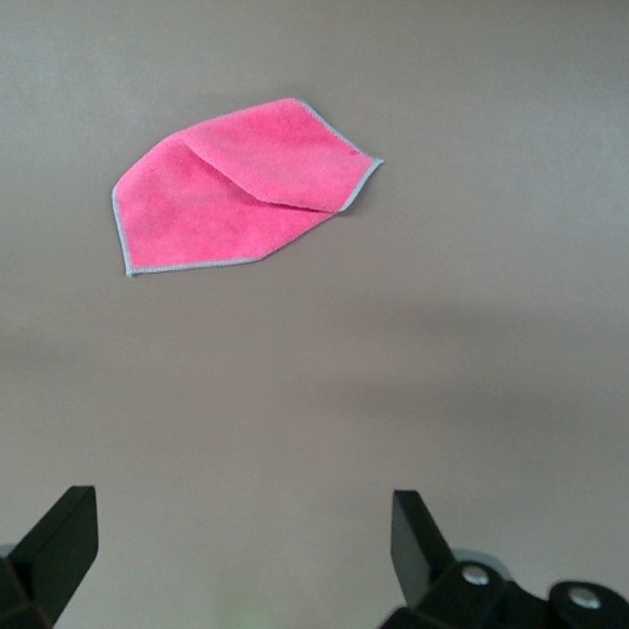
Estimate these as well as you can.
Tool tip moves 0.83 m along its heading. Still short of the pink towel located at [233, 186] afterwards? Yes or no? no
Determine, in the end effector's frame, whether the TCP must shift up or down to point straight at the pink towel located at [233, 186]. up
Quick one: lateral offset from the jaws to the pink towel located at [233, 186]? 3.4 cm to the left
